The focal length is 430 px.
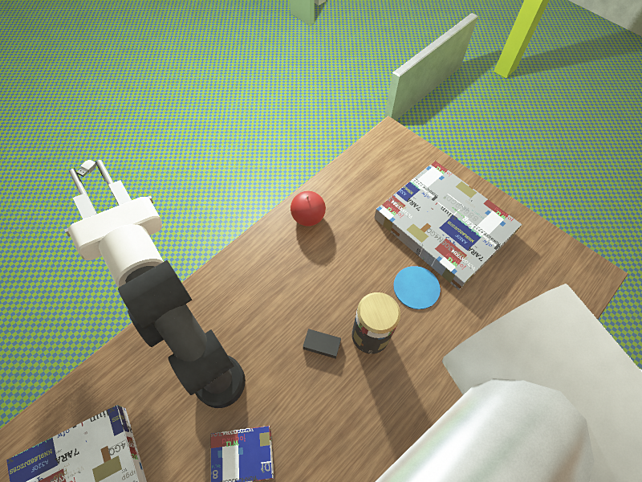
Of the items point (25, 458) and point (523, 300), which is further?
point (523, 300)

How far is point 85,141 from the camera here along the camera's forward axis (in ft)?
5.988

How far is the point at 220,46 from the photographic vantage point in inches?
84.64

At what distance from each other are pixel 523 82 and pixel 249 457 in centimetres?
207.6

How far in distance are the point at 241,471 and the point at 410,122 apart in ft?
5.337

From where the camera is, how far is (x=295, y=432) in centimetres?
67.3

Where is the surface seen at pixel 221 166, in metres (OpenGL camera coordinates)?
(-0.411, 0.308, -1.766)

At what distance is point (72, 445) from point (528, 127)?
1.978 meters

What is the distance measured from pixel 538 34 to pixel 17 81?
259.8 centimetres

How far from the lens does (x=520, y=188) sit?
172.6cm

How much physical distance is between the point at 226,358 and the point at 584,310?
437mm

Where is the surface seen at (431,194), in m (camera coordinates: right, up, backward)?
(0.223, 0.093, -0.862)

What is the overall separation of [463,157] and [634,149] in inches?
29.48

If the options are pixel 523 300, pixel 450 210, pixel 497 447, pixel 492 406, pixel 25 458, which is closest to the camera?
pixel 497 447

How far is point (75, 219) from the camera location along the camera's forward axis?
1.630m

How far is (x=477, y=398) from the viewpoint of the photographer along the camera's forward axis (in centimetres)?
24.2

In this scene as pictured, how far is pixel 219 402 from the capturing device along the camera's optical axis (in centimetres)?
66.2

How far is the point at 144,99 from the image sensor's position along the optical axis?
195.7 centimetres

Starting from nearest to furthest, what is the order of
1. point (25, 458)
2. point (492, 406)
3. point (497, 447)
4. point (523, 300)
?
point (497, 447) < point (492, 406) < point (25, 458) < point (523, 300)

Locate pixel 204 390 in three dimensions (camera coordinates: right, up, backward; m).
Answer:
(-0.184, -0.234, -0.670)

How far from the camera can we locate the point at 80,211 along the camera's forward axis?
64.6 centimetres

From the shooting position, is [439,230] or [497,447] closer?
[497,447]
